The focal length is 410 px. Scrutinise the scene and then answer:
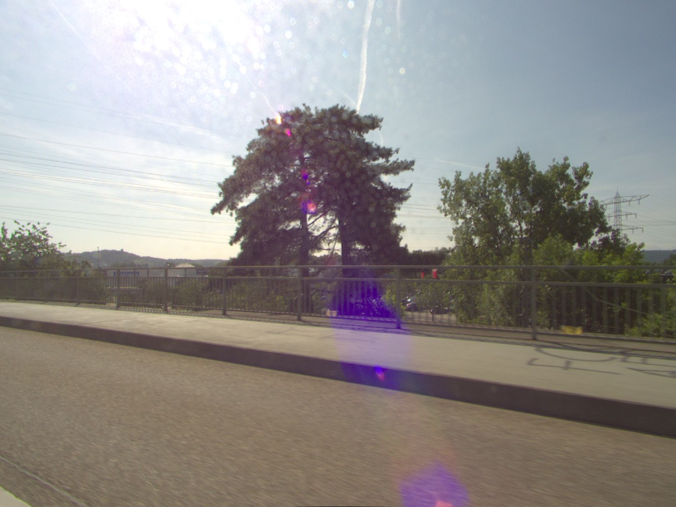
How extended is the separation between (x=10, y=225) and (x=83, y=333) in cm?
3701

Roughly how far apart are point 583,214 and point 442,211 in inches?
584

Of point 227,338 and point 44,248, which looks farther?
point 44,248

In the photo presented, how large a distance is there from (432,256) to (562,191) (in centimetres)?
2590

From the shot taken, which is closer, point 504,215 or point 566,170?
point 566,170

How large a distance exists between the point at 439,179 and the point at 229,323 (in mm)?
37800

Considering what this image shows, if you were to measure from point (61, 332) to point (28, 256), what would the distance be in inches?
1417

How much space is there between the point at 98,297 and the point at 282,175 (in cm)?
768

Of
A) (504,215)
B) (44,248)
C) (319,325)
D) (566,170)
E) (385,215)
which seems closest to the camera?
(319,325)

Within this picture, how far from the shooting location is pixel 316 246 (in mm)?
19066

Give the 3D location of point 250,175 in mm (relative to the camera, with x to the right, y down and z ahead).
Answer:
(-3538, -3029, 16832)

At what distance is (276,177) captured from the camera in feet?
61.9

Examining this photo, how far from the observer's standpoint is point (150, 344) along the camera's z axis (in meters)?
7.64

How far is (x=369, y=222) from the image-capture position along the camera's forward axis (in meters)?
16.4

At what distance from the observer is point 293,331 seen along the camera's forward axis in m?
7.85

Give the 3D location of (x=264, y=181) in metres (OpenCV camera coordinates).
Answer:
(-3.24, -3.05, 18.24)

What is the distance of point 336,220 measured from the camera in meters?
17.3

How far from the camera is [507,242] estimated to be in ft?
118

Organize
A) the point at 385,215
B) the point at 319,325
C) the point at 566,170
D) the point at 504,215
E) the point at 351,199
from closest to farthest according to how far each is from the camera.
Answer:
the point at 319,325, the point at 385,215, the point at 351,199, the point at 566,170, the point at 504,215

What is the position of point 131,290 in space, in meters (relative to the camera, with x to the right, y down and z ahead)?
(-6.63, 1.15, 13.33)

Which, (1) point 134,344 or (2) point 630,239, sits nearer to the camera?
(1) point 134,344

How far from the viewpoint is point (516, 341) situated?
22.7 ft

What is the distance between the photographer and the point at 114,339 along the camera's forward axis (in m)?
8.25
